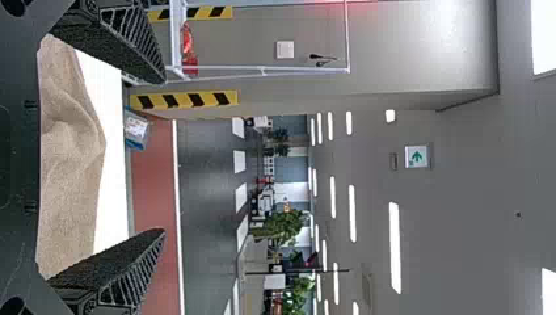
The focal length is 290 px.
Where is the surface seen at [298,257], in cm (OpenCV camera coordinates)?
(47.6, 239.4, 669.0)

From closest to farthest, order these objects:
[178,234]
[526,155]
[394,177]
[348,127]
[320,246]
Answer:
[526,155], [178,234], [394,177], [348,127], [320,246]

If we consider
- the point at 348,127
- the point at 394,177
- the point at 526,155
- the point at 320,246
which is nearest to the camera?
the point at 526,155

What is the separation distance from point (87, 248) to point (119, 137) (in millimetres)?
225

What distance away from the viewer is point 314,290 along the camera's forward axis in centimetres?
1097.1

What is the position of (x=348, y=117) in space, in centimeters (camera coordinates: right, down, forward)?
(160.9, -89.3, 653.3)

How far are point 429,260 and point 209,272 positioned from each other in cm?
291.1

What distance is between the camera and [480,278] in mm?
2319

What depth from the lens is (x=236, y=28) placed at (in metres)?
2.054

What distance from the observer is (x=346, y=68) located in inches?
71.59

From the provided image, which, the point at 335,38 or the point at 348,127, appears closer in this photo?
the point at 335,38

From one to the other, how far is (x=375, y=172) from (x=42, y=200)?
4864mm

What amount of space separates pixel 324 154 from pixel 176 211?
6683 millimetres

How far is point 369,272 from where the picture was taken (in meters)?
5.319

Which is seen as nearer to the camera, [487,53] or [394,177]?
[487,53]

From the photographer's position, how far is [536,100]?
174.8 centimetres

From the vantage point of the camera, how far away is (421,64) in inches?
79.59

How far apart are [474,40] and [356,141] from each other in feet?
13.113

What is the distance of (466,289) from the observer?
8.196ft

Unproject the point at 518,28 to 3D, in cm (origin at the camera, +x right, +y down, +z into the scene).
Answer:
(158.4, -84.4, 185.4)

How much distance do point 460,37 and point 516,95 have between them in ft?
1.785

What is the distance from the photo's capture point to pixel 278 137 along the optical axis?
10.010m

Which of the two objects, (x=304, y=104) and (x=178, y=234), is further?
(x=178, y=234)
